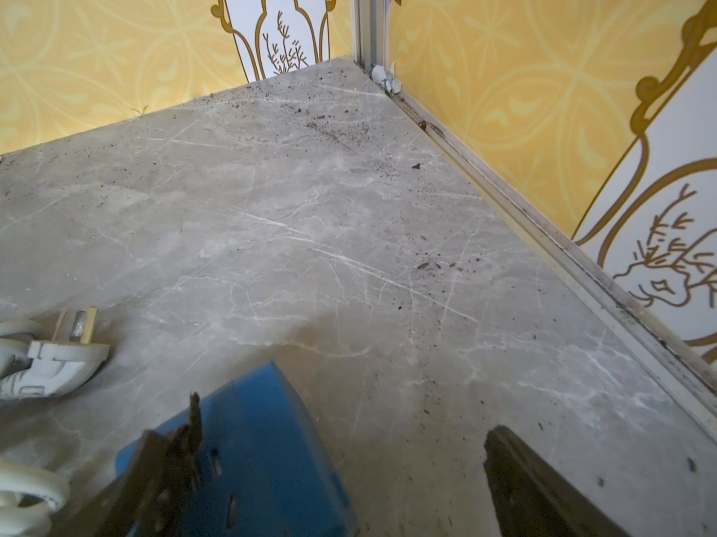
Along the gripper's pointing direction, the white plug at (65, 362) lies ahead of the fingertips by 64mm.
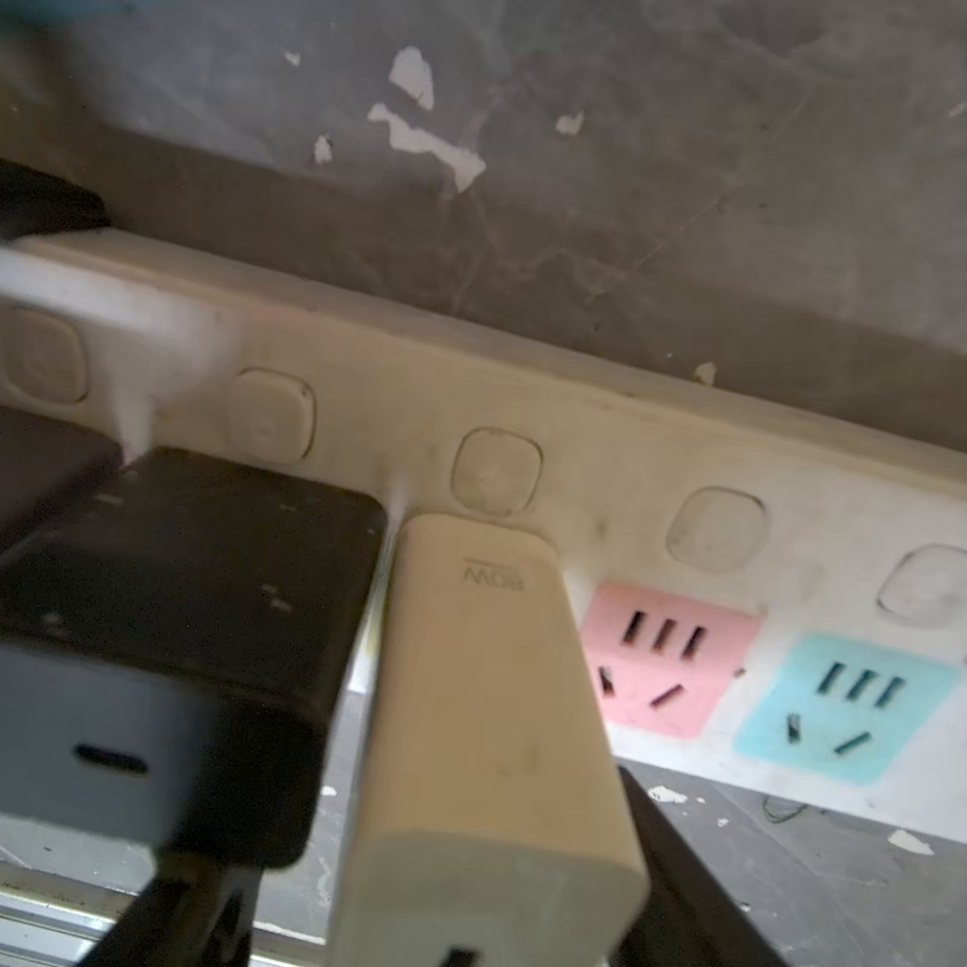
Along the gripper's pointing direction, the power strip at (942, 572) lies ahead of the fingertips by 20mm.
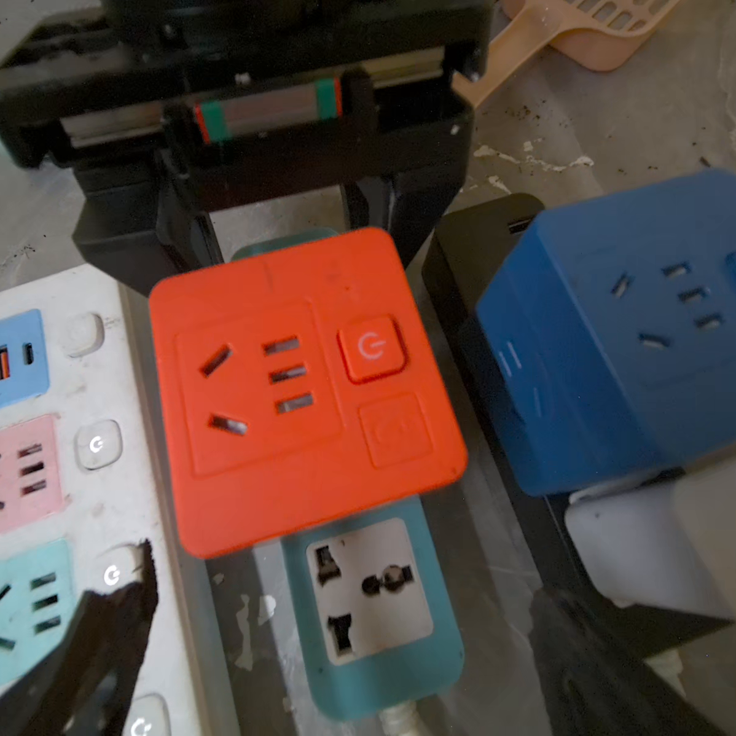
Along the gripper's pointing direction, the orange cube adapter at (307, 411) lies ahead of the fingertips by 11mm.
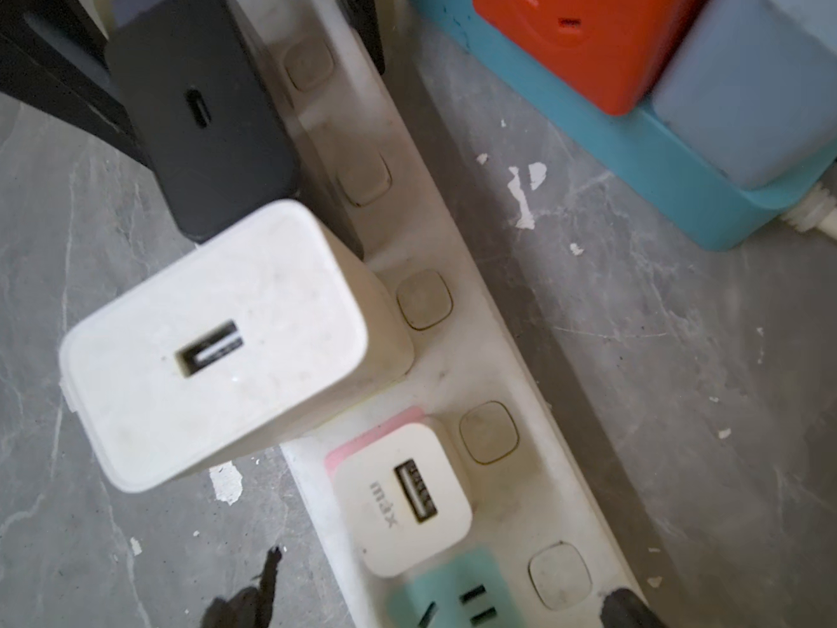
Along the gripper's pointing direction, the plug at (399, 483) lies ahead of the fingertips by 10mm.
